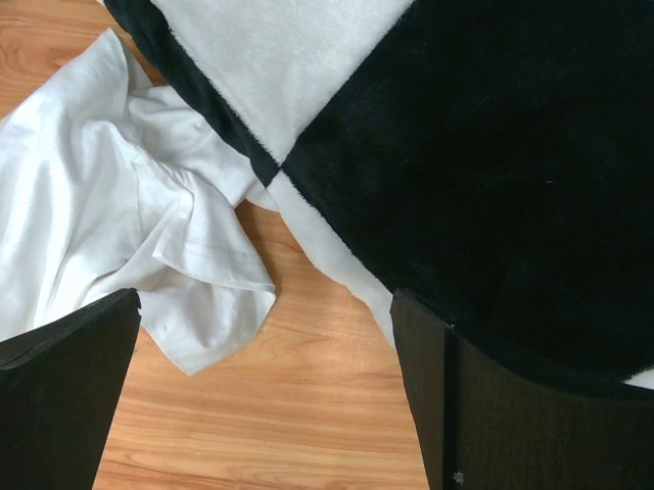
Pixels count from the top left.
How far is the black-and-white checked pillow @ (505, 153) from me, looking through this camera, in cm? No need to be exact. I'd say 15 centimetres.
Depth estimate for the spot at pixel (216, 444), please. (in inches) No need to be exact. Somewhere near 13 inches.
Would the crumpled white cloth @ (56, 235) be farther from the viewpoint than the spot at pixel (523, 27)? Yes
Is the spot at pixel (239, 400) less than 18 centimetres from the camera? No
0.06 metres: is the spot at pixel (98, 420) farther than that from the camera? Yes
